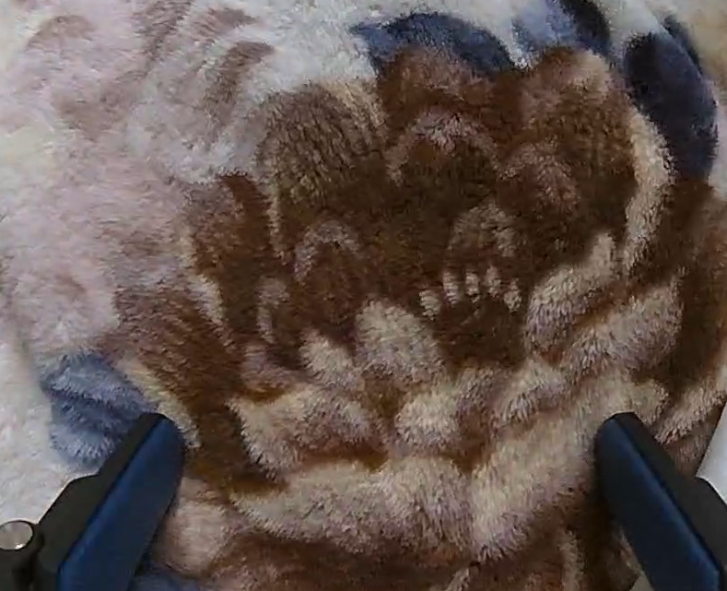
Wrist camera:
Estimate the camera's range to the spot at pixel <563, 454>.
A: 29.9cm
B: 18.0cm
C: 10.8cm
D: 49.6cm
=> C
Work out how far the spot at pixel <170, 267> is from the camera's viewpoint.
A: 24.8cm
B: 11.8cm
C: 5.6cm
=> B
The spot at pixel <392, 341> is how far from the camera?
A: 11.2cm
B: 21.3cm
=> A
distance camera the spot at pixel <580, 444>
A: 10.9cm
B: 51.4cm
C: 23.7cm
D: 5.0cm
=> A
